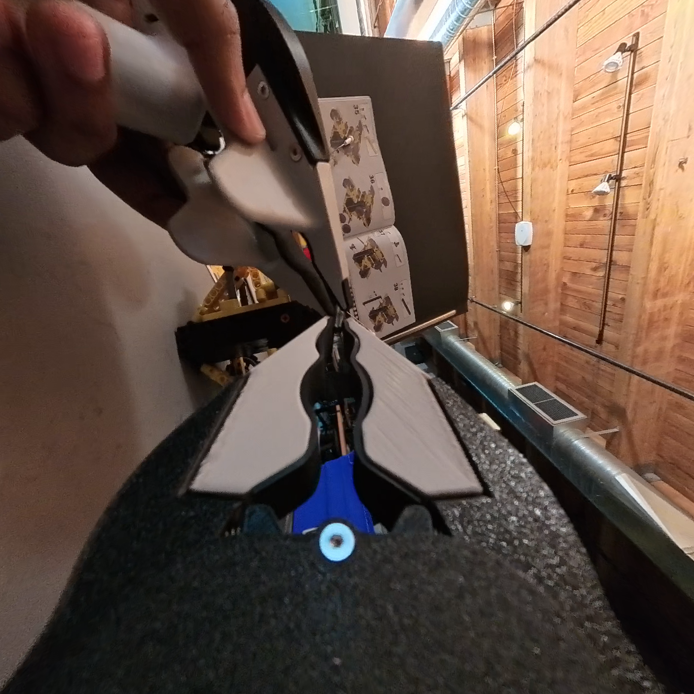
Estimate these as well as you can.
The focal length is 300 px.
Operator: How much more distant than the point at (673, 172) is the point at (292, 3)? Tell me briefly.
Robot: I'd say 2.53 m.
Operator: Need depth of the point at (519, 437) from the camera. Tell me briefly.
Robot: 4.74 m or so.
Operator: Give the depth of the point at (616, 152) relative to the camera. Tell me briefly.
Robot: Approximately 2.55 m.
Operator: Say whether the point at (659, 17) is located less than 1 m from the camera that shot this. Return a boolean.
Robot: false
Operator: Is distance camera to the point at (600, 3) smaller than 6 m? Return a boolean.
Robot: true
